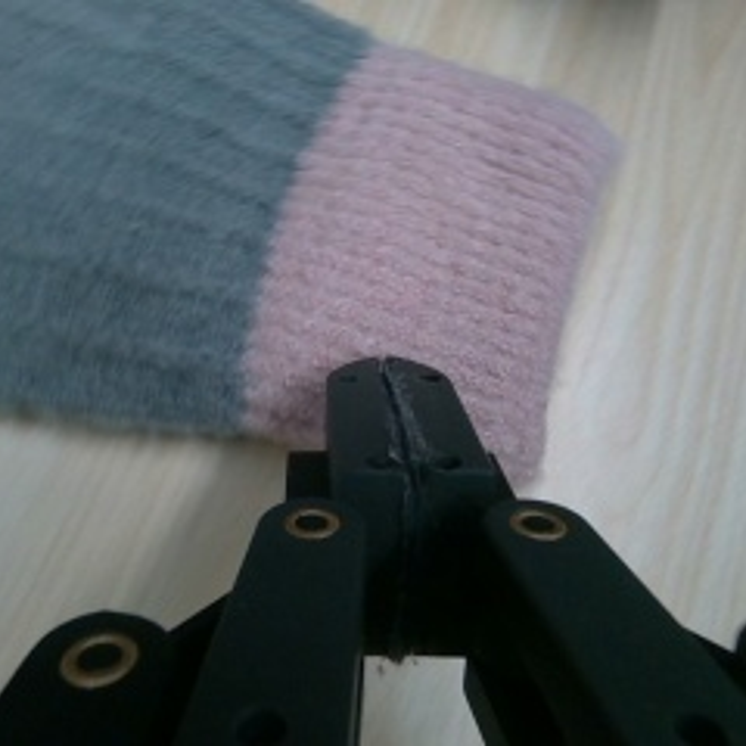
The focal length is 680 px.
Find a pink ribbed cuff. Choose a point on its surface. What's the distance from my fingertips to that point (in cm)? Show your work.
Where the fingertips would meet: pixel (384, 411), depth ≈ 11.2 cm
Pink ribbed cuff: pixel (439, 209), depth ≈ 14.1 cm
Forward = object depth − fingertip depth = 14.1 − 11.2 = 2.9 cm
Right of the fingertips ≈ 1.4 cm
Down from the fingertips ≈ -4.1 cm
Straight-line distance = √(forward² + right² + down²) = √(2.9² + 1.4² + (-4.1)²) = 5.2 cm
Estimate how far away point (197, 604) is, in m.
0.11
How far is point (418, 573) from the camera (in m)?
0.08
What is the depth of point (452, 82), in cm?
15.3
